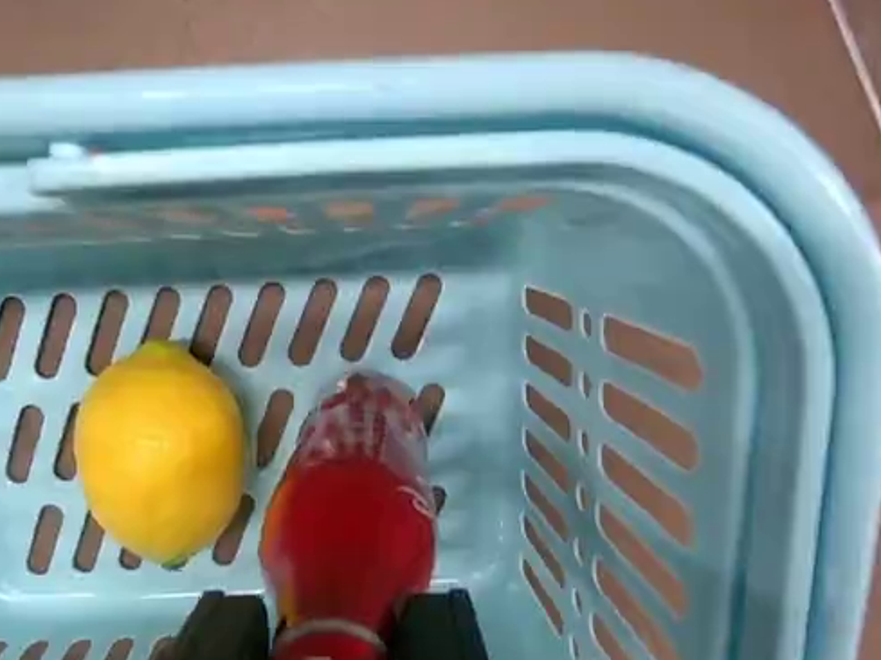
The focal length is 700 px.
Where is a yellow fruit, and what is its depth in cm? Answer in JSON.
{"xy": [163, 451], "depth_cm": 25.1}
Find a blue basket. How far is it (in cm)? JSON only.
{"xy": [806, 325], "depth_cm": 12.0}
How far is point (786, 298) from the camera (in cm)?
12.0
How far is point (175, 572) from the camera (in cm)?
32.5
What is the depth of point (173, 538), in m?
0.26
